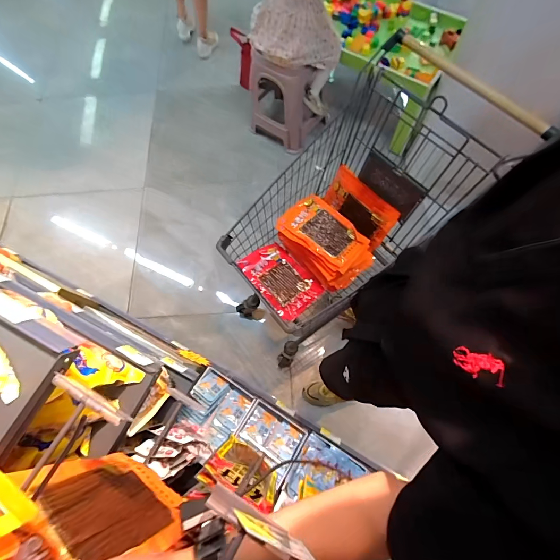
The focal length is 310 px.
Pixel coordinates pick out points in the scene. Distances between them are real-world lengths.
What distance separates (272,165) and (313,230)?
91.8 cm

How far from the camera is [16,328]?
0.419 metres

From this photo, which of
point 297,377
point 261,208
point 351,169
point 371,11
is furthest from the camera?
point 371,11

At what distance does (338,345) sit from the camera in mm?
1423

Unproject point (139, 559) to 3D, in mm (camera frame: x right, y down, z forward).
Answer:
(-149, 296, 331)

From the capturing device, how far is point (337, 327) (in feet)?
4.801

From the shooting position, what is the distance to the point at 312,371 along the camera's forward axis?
1.374 meters

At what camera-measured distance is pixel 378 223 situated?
107.8cm

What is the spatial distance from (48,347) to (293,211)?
80.9 centimetres

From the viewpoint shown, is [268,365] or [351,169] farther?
[268,365]

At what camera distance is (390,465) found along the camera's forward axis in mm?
1162

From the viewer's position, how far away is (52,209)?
5.916 ft

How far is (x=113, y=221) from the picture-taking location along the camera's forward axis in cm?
186.5

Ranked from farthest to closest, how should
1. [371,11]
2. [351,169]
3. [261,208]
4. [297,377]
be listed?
[371,11] > [297,377] > [351,169] > [261,208]

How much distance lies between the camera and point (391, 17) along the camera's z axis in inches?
62.12

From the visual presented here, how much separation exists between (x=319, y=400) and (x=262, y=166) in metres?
1.277

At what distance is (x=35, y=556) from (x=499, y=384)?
0.484 meters

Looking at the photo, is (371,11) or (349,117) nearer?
(349,117)

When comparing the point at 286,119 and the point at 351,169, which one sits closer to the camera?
the point at 351,169

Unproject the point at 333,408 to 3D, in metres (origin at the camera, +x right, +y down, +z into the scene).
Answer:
(0.224, 0.534, 1.301)

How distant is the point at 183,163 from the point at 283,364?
1.290m

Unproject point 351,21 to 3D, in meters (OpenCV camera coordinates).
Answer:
(0.352, -1.274, 1.542)

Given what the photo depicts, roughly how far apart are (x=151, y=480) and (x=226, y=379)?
2.258ft
